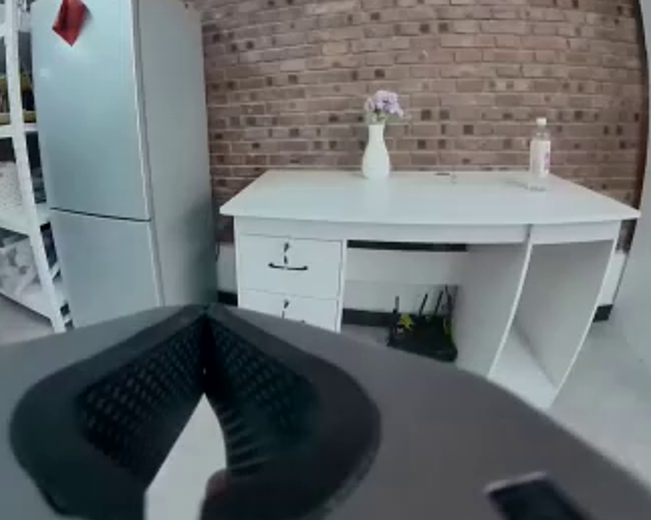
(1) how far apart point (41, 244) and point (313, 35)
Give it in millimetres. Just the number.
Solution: 1465
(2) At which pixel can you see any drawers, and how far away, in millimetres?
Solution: (293, 273), 931 mm
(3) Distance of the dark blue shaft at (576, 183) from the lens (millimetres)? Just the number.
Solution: Not visible
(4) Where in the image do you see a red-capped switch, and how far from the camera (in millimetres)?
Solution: Not visible
